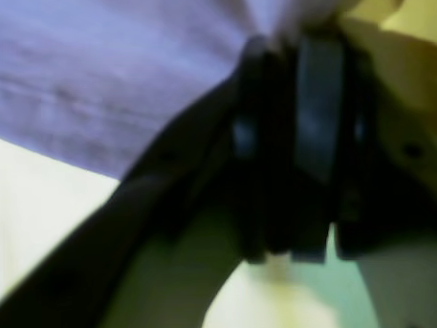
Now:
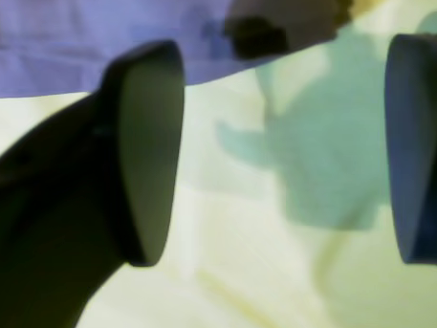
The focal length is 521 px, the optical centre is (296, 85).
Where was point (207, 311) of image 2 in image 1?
out of view
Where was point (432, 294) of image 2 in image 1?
out of view
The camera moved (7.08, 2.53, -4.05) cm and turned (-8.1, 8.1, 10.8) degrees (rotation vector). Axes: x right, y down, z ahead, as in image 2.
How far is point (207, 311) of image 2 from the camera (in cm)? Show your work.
In image 1: out of view, so can't triangulate
Depth ~ 19.9 cm
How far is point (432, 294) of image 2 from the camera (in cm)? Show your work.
In image 1: out of view, so can't triangulate
Depth ~ 16.3 cm
